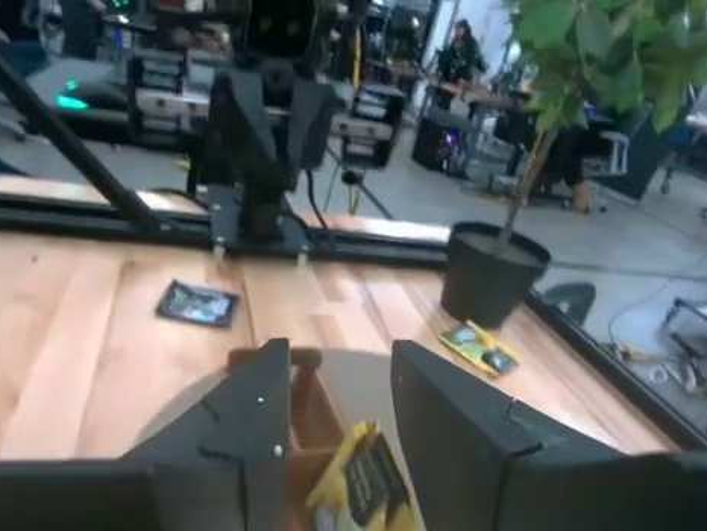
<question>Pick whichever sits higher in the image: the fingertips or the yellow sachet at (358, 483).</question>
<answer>The fingertips</answer>
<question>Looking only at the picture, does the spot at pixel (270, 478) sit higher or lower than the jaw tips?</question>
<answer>Lower</answer>
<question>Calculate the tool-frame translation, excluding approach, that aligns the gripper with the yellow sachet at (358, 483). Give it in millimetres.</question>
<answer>Right 21 mm / down 146 mm</answer>
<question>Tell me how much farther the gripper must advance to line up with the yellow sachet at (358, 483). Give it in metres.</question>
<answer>0.118 m</answer>
